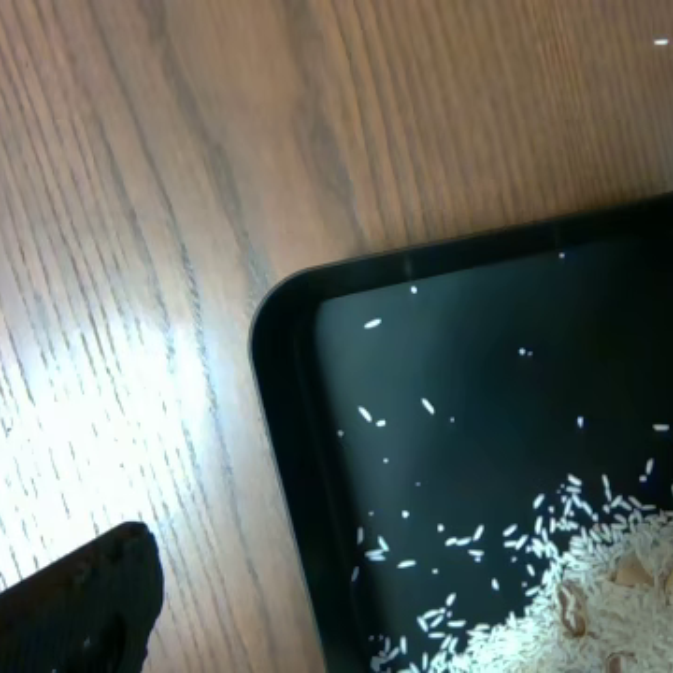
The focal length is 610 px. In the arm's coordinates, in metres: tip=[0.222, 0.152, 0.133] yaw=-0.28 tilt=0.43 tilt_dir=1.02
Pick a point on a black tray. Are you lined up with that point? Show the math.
Black tray: at (303, 376)
Where the gripper would land: (372, 409)
Gap right in the image: about -0.026 m
Gap up in the image: about 0.013 m
Image right, in the arm's axes = (cos(yaw), sin(yaw)) = (cos(-0.28), sin(-0.28)) = (0.961, -0.276)
Image up, in the arm's axes = (-sin(yaw), cos(yaw)) = (0.276, 0.961)
Move = gap right * image right + gap up * image up = -0.026 * (0.961, -0.276) + 0.013 * (0.276, 0.961) = (-0.021, 0.020) m
Goal = tip + move = (0.222, 0.152) + (-0.021, 0.020) = (0.201, 0.172) m
Distance to move = sqrt((-0.021)^2 + 0.020^2) = 0.029 m
Lined up (within 0.02 m)? 0.029 >= 0.02, so no
